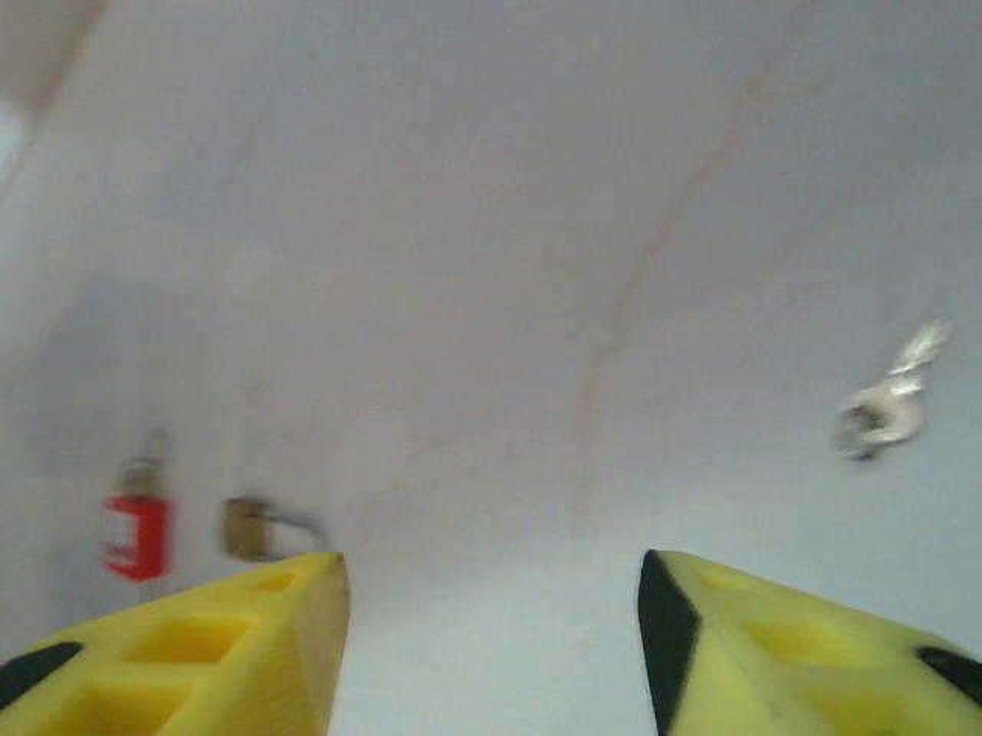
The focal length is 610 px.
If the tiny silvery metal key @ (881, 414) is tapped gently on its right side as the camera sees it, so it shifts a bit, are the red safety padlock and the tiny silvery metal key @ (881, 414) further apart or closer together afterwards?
closer together
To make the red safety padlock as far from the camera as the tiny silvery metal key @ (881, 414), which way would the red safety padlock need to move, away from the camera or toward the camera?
toward the camera
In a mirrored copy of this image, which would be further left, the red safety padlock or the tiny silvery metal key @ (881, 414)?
the tiny silvery metal key
